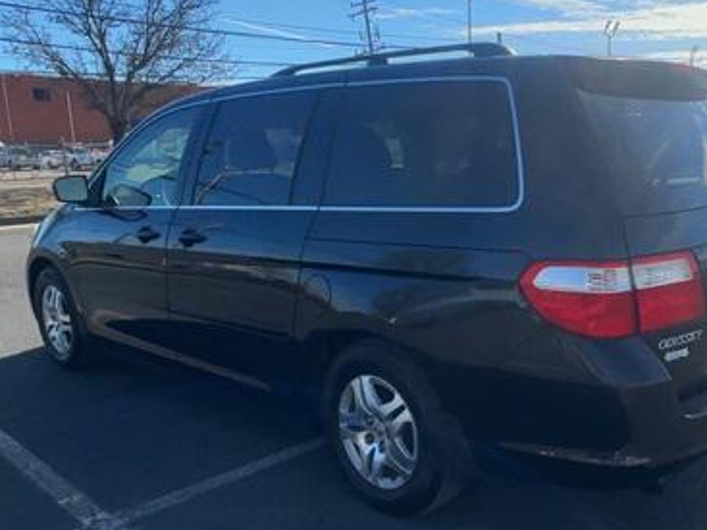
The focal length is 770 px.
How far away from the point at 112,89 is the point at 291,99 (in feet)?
68.5

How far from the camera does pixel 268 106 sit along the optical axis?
398cm

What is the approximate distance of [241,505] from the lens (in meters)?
3.46

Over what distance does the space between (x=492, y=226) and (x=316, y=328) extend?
3.40ft

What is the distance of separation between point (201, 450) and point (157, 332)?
0.83 meters

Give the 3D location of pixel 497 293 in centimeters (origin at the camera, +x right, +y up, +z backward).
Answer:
(52, -10, -270)

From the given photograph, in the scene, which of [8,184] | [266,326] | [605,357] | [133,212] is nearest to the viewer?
[605,357]

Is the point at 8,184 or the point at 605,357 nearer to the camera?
the point at 605,357

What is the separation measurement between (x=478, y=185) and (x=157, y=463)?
2.25 m

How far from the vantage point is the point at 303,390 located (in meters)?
3.67

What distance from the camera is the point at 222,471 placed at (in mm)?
3826

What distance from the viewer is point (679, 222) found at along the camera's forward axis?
8.92 ft

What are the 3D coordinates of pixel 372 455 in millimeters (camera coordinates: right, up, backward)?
(87, -837, -3346)

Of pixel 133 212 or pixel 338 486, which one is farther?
pixel 133 212

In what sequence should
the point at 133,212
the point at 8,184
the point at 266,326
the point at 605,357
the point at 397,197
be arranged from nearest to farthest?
the point at 605,357, the point at 397,197, the point at 266,326, the point at 133,212, the point at 8,184

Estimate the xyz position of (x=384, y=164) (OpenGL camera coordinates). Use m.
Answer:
(0.13, 0.43, -3.28)

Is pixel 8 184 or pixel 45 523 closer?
pixel 45 523

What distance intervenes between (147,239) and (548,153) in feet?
8.55

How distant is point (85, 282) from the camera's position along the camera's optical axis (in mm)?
5185

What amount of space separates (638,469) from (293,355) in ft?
5.48

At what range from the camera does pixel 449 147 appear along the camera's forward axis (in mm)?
3045

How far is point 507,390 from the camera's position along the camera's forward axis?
2738 mm

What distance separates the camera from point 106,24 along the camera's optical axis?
22.8 metres
